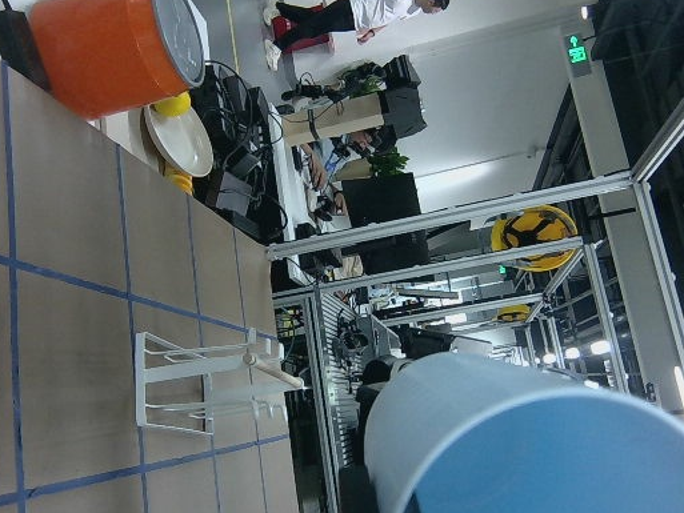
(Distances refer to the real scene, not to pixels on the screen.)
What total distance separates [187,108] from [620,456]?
1.25 metres

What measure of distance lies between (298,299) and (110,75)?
4.551 feet

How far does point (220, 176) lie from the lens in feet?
4.52

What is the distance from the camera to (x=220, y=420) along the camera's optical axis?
3.645 ft

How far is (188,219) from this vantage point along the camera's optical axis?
1.15 metres

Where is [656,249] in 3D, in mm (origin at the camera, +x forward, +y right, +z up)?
(1400, 701, 14)

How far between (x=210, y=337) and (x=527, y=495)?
3.281ft

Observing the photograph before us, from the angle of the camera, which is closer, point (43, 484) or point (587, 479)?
point (587, 479)

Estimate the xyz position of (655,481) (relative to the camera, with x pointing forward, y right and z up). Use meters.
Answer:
(0.149, 0.076, -0.055)

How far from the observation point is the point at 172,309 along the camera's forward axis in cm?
100.3

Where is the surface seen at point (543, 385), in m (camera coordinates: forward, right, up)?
(0.137, 0.045, -0.029)

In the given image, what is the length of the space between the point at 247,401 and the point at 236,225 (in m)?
0.59

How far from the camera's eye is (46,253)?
0.71 metres

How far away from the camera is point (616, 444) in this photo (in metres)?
0.16

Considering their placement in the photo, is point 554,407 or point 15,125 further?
point 15,125

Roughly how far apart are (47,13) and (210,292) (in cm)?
53.9

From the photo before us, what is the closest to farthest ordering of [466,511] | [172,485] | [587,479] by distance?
[587,479] < [466,511] < [172,485]

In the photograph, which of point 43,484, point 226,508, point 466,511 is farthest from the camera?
point 226,508

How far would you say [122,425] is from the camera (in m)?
0.79

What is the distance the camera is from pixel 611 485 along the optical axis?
0.16 meters

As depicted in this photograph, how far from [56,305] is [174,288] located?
0.32 meters

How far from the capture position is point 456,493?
7.79 inches

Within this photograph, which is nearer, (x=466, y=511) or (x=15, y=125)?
(x=466, y=511)
